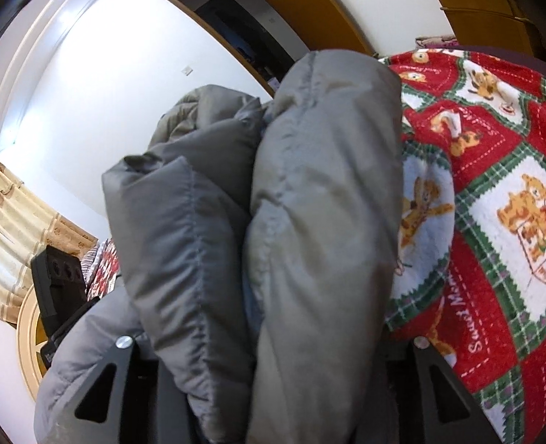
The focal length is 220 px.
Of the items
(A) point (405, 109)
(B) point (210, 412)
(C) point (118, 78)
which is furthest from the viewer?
(C) point (118, 78)

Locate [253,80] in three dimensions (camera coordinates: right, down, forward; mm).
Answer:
(-202, -1470, 1981)

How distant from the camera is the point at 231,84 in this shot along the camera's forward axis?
194.7 centimetres

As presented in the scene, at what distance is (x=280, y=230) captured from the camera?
6.7cm

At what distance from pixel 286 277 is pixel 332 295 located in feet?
0.047

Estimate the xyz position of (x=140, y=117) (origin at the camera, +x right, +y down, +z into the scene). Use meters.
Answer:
(-1.374, -1.106, 1.840)

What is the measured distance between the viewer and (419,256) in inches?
3.51

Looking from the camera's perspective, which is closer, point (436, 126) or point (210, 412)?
point (210, 412)

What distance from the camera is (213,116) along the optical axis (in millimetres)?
114

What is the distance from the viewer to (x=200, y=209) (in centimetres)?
7.2

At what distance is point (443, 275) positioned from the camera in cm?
7.8

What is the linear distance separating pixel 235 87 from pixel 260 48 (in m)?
1.841

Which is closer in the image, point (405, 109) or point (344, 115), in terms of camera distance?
point (344, 115)

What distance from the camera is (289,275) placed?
5.9cm

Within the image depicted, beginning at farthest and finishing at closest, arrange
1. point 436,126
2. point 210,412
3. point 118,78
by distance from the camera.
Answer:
point 118,78, point 436,126, point 210,412

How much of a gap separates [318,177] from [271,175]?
19 mm

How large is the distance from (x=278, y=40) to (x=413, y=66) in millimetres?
4095

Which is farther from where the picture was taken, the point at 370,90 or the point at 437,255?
the point at 437,255

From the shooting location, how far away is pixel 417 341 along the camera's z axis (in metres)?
0.063

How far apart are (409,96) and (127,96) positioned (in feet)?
8.256

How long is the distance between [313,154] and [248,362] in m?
0.068

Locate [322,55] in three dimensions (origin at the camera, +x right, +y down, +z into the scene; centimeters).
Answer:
(2.3, -7.7, 8.0)

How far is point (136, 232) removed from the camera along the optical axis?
6.2 cm
